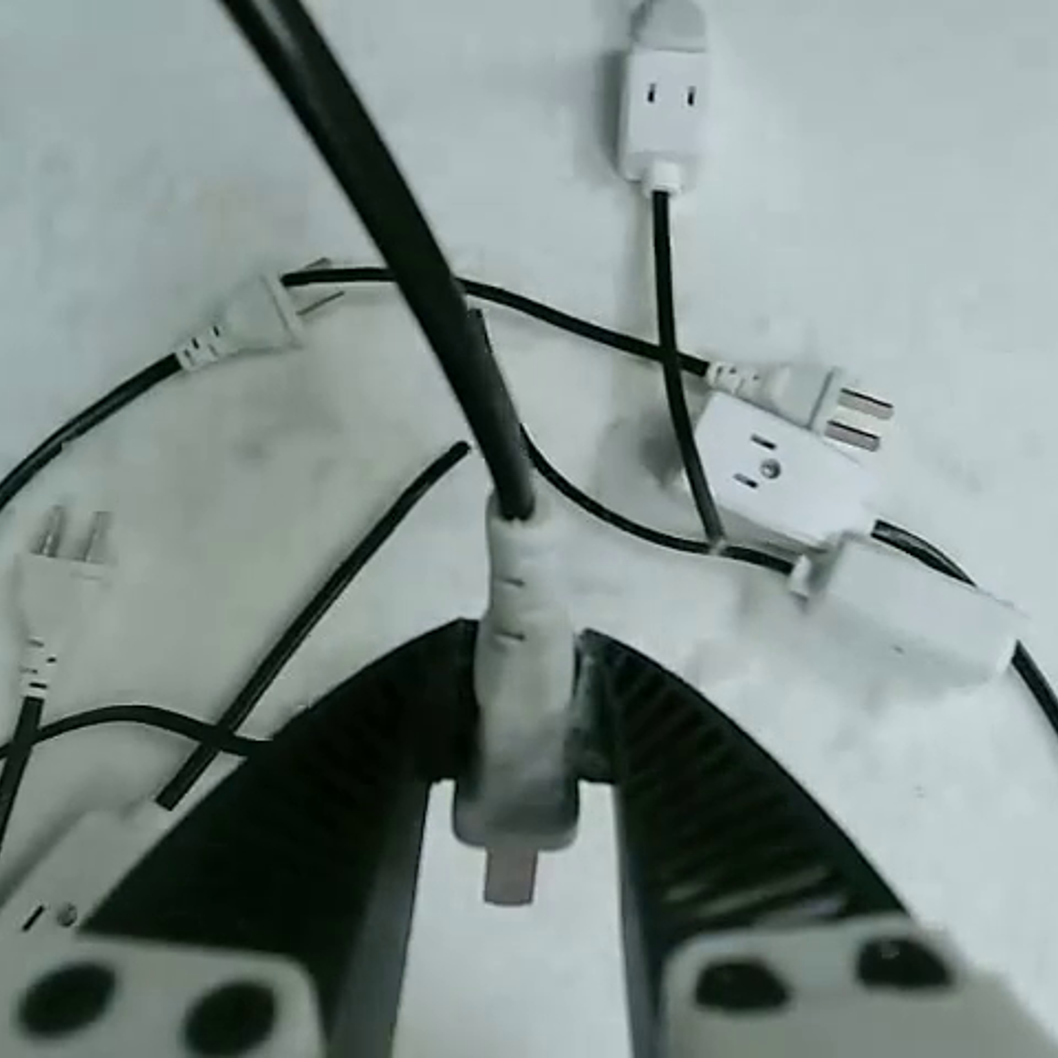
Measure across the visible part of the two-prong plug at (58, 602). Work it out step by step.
Real size ~ 2.1 cm
Endpoints: (18, 602), (98, 602)
Apparent size = 98 - 18 = 80 px
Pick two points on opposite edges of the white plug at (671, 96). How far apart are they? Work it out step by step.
Real size ~ 2.5 cm
Endpoints: (622, 92), (705, 100)
Apparent size = sqrt((705 - 622)**2 + (100 - 92)**2) = 83 px
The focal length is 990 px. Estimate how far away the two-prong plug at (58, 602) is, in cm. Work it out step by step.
Depth = focal length * real size / apparent size = 990 * 2.1 / 80 = 26.0 cm
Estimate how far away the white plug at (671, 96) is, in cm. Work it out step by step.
Depth = focal length * real size / apparent size = 990 * 2.5 / 83 = 29.8 cm
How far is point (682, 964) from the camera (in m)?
0.079
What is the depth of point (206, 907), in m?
0.083
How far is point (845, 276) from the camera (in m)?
0.301
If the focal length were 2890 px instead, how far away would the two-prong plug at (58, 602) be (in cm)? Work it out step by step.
Depth = focal length * real size / apparent size = 2890 * 2.1 / 80 = 75.9 cm
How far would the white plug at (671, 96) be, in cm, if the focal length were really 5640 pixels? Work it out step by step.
Depth = focal length * real size / apparent size = 5640 * 2.5 / 83 = 169.9 cm
